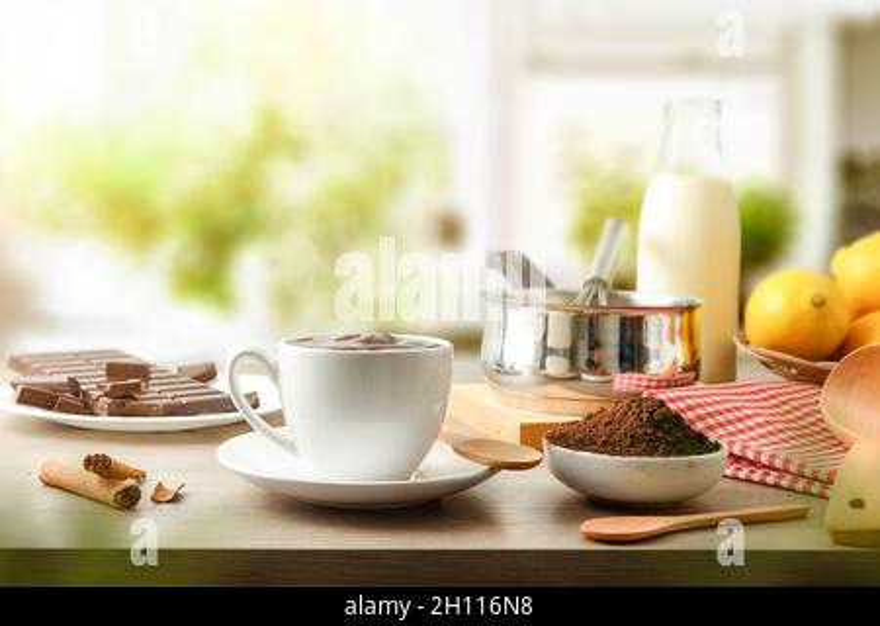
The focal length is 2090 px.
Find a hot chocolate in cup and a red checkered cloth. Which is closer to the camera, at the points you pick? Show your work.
Hot chocolate in cup: at (354, 402), depth ≈ 118.9 cm
Red checkered cloth: at (765, 431), depth ≈ 133.1 cm
Compare the depths: 118.9 < 133.1
Answer: hot chocolate in cup
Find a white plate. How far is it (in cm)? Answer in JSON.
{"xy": [347, 493], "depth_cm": 116.6}
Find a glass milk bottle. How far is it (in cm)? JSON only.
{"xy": [695, 231], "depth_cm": 163.9}
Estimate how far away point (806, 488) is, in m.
1.26
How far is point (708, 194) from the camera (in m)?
1.64
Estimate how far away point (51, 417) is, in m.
1.42
